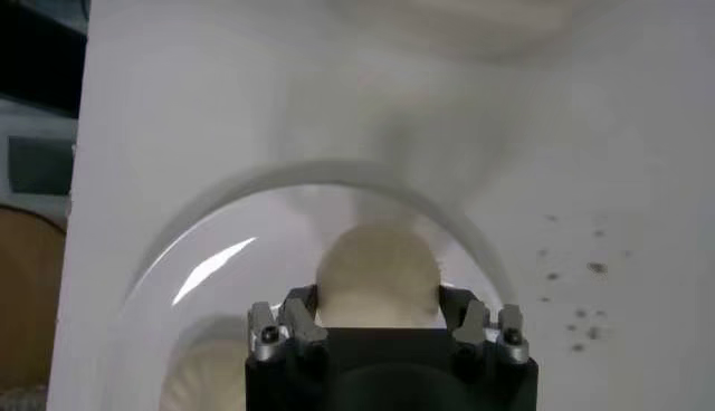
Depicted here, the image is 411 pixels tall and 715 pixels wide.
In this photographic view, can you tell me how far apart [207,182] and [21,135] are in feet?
2.484

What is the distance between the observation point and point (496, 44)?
1.132 ft

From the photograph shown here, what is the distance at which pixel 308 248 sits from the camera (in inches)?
12.55

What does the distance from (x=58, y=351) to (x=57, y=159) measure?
669 mm

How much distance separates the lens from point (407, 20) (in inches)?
13.37

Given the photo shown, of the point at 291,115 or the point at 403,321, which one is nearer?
the point at 403,321

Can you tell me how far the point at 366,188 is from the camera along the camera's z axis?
1.079 feet

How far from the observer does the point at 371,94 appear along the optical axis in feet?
1.096

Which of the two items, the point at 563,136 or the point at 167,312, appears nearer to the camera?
the point at 167,312

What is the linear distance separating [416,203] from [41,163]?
2.873ft

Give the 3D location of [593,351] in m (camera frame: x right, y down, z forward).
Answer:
(0.218, 0.135, 0.341)

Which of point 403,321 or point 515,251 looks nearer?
point 403,321

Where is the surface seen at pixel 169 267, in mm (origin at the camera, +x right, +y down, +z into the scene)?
(-159, 50, 300)

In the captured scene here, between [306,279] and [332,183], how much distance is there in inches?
3.41

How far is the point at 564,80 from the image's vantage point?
349mm

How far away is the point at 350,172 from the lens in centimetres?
32.9

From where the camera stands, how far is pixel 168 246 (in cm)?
31.7
